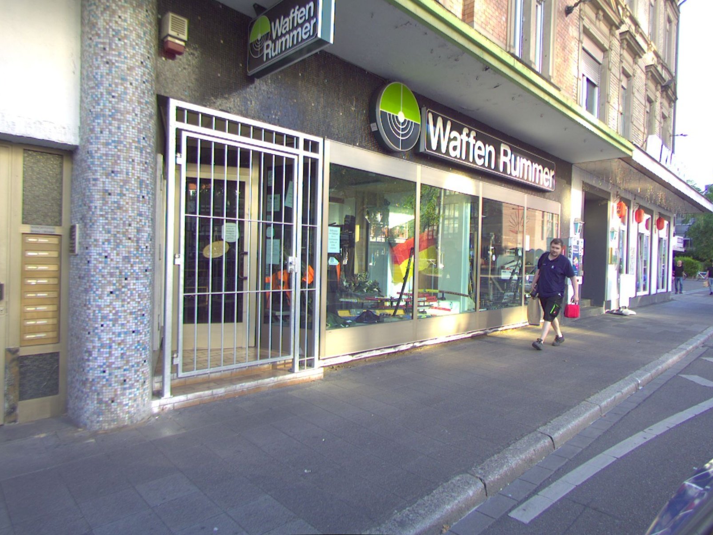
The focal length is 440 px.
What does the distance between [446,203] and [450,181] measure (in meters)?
1.10

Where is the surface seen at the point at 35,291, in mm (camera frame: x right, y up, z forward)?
(-2689, -194, 3634)

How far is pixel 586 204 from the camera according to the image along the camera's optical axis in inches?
447

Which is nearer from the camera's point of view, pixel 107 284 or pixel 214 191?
pixel 107 284

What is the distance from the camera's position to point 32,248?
3605mm

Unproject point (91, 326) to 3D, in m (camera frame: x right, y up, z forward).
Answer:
(-2.07, -0.45, 3.40)

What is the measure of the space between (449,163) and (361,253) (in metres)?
2.04

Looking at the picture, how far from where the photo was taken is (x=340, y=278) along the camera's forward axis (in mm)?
7361

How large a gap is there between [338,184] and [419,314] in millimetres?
7191

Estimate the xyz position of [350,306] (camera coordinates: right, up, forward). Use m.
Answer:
(-0.09, -0.58, 6.90)

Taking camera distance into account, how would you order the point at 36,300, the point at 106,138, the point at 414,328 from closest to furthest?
the point at 106,138, the point at 36,300, the point at 414,328

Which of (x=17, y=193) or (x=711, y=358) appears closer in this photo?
(x=17, y=193)

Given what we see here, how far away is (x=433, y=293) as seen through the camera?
817cm

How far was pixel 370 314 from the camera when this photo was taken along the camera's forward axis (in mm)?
6361

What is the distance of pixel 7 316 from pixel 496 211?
9645 mm

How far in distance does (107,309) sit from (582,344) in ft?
24.2

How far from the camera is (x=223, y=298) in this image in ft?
14.1

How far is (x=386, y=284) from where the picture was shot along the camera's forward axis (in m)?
7.38

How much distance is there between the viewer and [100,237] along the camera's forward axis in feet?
11.2

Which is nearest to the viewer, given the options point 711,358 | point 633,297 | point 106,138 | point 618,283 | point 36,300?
point 106,138

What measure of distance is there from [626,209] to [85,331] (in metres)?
15.6

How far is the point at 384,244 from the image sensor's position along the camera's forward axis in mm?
7403
